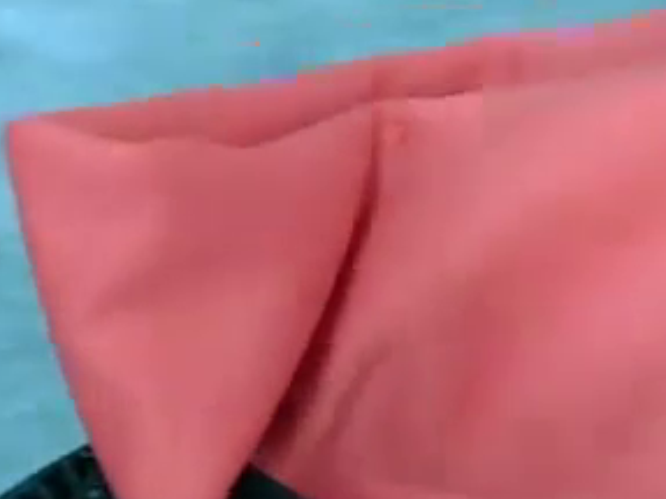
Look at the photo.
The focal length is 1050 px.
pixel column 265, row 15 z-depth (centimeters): 28
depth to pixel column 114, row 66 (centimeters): 26
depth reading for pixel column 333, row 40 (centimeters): 29
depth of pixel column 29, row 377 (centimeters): 24
